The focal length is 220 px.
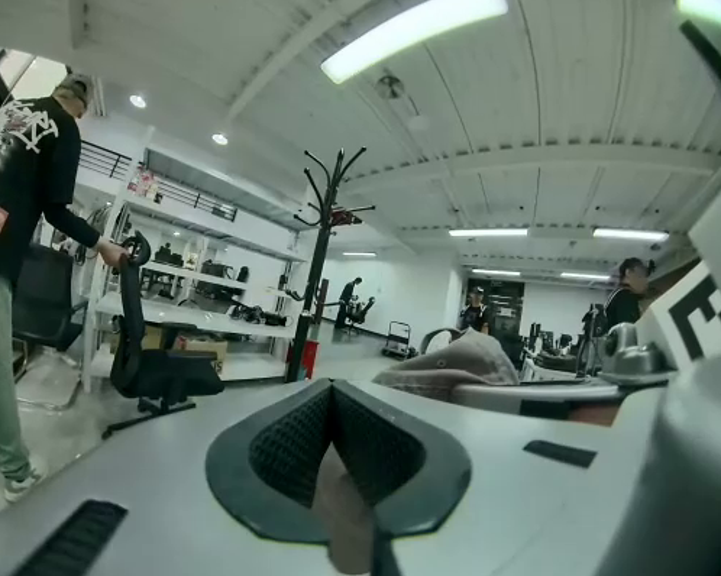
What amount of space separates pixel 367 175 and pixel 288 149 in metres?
1.13

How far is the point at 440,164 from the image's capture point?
2.26 meters

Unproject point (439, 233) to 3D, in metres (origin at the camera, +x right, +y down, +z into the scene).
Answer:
(1.580, -1.056, 4.223)

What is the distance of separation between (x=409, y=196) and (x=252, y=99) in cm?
248.1

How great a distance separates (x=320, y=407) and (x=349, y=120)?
250.6 centimetres

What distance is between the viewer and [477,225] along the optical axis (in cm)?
368.6

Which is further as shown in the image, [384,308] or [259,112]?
[384,308]

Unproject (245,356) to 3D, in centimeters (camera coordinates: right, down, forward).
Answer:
(-126.2, 79.3, 217.8)

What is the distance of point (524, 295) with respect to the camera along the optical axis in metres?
5.09

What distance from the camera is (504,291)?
17.525ft

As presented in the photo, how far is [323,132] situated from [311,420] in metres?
2.71

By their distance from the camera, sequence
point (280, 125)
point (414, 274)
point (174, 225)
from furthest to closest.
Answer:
point (414, 274) → point (280, 125) → point (174, 225)

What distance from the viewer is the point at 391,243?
506.9 centimetres

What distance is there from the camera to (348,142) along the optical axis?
7.297 feet

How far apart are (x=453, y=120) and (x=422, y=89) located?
0.46 meters

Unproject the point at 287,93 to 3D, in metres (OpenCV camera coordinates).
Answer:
(-0.619, -1.836, 1.529)

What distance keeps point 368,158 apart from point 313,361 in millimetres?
2541

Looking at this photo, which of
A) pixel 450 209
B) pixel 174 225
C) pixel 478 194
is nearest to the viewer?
pixel 174 225

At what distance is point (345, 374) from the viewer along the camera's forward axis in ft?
9.89

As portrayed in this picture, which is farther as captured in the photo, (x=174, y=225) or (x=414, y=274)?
(x=414, y=274)

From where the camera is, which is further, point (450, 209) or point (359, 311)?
point (359, 311)

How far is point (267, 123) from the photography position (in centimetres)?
193.5

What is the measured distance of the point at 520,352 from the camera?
4.04 meters
